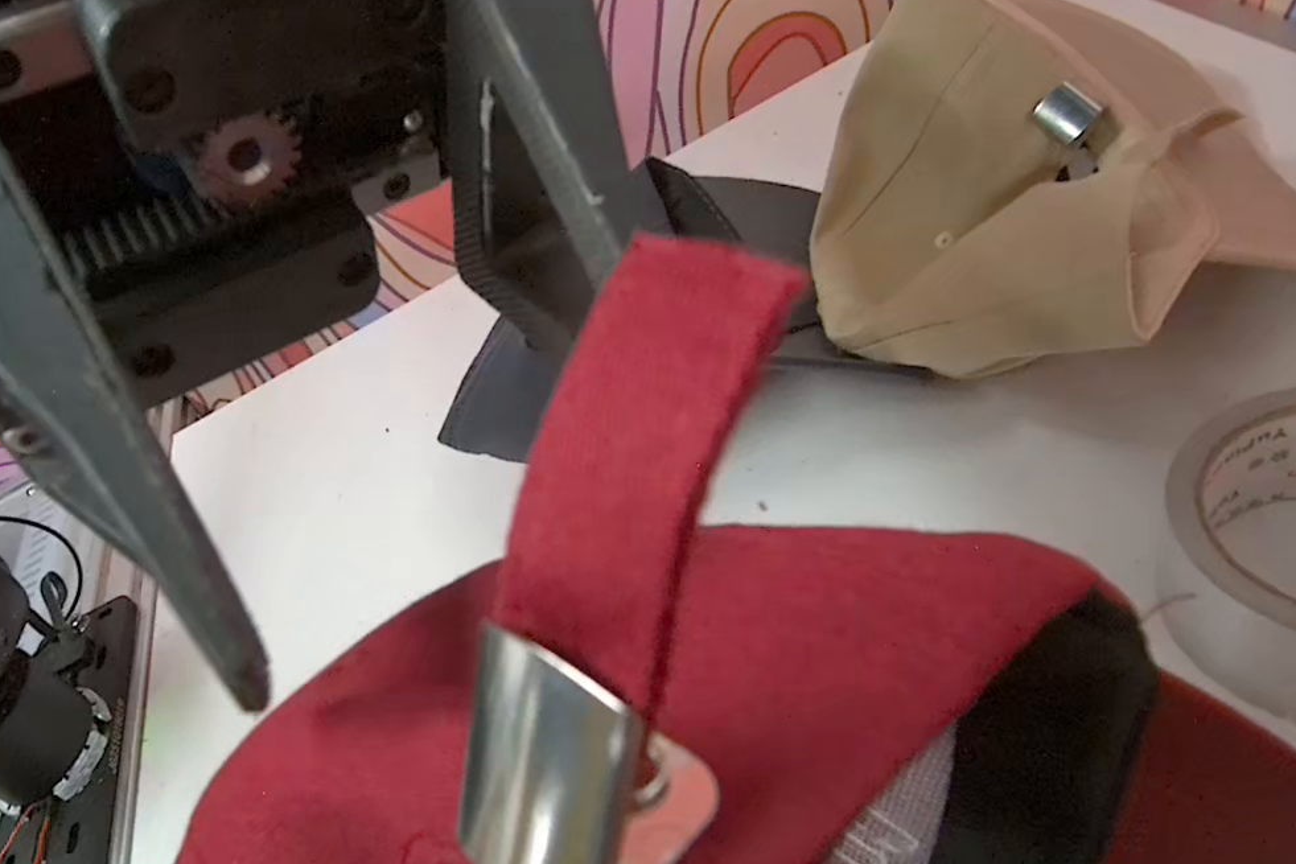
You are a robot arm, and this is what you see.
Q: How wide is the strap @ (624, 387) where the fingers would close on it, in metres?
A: 0.016
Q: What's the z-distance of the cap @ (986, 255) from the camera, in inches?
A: 13.7
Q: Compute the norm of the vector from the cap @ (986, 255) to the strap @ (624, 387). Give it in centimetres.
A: 32.8
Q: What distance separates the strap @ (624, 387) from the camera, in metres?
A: 0.080
